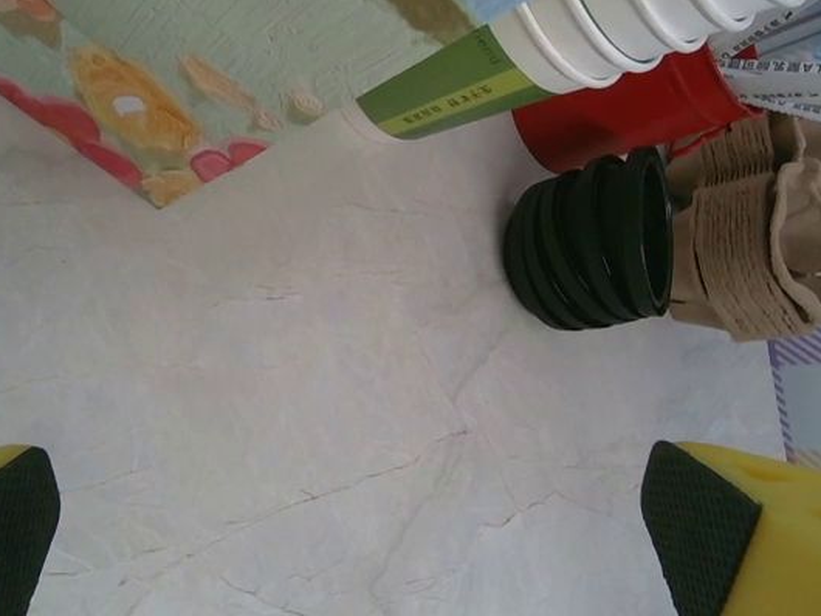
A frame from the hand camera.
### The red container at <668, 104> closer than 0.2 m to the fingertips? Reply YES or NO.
NO

